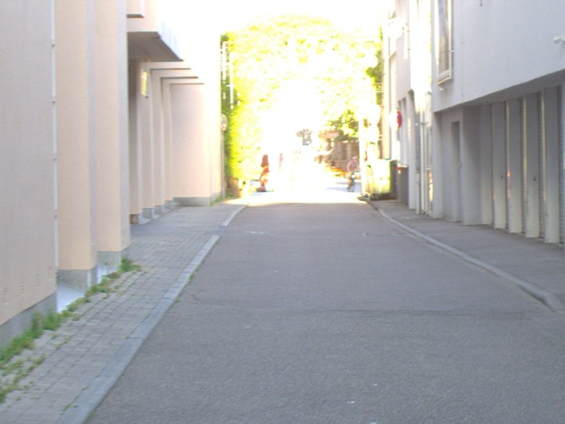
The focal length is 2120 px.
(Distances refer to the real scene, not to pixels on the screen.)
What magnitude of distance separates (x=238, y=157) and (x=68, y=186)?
185 feet

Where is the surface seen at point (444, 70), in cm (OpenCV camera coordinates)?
(413, -356, 5376)

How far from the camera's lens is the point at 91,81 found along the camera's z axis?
74.4 feet

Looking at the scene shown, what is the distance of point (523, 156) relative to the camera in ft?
143

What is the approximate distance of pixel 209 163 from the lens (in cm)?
6551

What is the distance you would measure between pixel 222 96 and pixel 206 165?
2.18 meters

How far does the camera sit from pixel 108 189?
22.9 metres

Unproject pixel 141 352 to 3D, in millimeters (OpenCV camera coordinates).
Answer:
(-1099, 1092, 16531)

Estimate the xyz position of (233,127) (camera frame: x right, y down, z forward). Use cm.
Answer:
(-164, -283, 7073)

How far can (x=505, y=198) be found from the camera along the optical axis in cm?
4643

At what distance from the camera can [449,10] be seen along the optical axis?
51789mm

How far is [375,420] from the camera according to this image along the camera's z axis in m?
12.7

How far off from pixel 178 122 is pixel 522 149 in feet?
47.8

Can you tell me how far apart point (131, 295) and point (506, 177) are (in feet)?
82.0

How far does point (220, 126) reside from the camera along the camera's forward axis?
65.5m

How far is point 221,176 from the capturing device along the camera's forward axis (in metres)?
65.5
